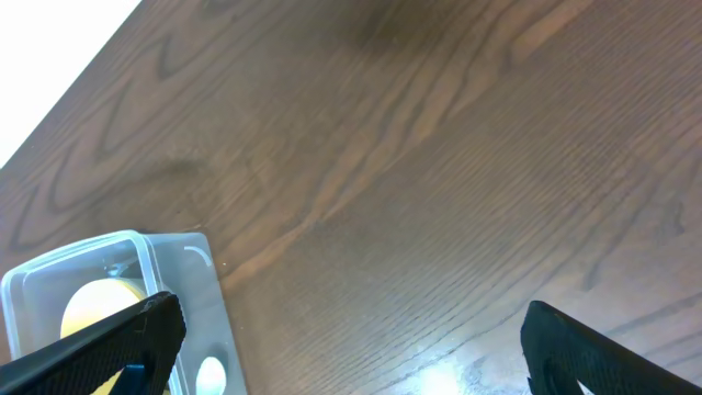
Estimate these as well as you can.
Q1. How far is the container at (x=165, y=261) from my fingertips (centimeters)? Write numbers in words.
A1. Twenty-seven centimetres

